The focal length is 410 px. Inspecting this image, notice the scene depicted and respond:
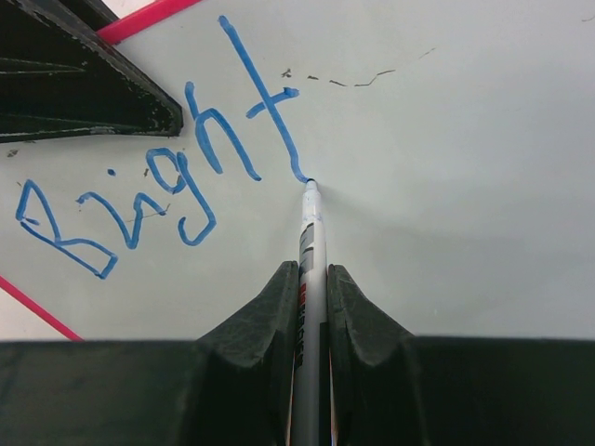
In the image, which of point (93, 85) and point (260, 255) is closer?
point (93, 85)

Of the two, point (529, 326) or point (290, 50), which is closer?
point (290, 50)

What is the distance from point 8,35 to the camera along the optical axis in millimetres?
126

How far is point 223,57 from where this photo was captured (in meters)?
0.145

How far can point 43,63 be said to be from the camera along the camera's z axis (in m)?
0.133

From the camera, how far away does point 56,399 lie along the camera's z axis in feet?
0.100

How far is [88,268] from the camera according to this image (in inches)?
8.29

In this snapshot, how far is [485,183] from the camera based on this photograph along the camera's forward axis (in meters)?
0.175

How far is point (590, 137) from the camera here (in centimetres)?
15.9

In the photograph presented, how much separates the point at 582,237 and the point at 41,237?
0.267 metres

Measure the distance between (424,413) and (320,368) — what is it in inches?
2.79

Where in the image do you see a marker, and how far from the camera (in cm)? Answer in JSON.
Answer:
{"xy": [309, 232], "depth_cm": 15.3}

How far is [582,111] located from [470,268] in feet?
0.298

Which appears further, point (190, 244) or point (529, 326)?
point (529, 326)

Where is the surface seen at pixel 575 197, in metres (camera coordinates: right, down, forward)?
(0.129, -0.012, 0.179)

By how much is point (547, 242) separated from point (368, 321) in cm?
15.7

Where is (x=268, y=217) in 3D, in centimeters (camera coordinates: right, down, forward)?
(-1.3, -0.2, 19.0)

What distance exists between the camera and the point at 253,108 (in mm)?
157
